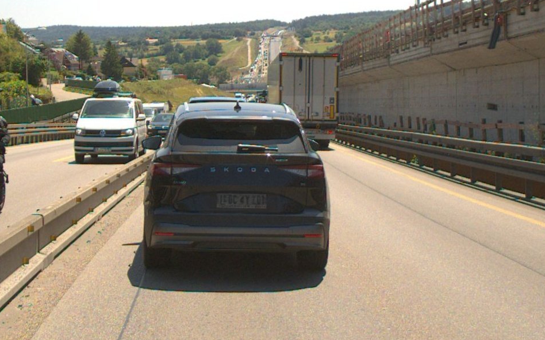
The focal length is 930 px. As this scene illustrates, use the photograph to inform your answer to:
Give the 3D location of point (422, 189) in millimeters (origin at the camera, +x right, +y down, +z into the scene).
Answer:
(3113, 369, 19661)

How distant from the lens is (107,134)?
92.3ft

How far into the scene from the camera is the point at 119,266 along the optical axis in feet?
30.3

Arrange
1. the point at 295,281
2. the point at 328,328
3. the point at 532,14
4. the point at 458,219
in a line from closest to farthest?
1. the point at 328,328
2. the point at 295,281
3. the point at 458,219
4. the point at 532,14

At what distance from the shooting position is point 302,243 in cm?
831

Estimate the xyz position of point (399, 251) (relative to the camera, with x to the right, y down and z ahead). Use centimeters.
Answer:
(144, 87, 1075)

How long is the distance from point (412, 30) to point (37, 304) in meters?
35.9

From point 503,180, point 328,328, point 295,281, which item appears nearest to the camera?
point 328,328

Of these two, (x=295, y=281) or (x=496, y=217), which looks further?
(x=496, y=217)

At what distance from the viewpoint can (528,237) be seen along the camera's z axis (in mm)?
12092

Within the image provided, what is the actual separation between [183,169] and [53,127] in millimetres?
43689

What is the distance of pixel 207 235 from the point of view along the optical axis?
8.09 meters

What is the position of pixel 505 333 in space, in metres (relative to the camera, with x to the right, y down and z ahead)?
(1.66, 1.11, 6.85)

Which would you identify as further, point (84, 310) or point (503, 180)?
point (503, 180)

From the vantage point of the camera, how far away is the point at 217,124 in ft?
27.8

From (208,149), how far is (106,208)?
5.86m

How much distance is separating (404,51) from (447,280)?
36585 mm

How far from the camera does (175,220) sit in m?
8.14

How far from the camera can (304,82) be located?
39793 millimetres

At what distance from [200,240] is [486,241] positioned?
4.89 meters

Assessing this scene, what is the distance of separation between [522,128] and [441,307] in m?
20.0

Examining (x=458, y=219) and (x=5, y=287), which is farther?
(x=458, y=219)

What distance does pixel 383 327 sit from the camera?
22.6 ft
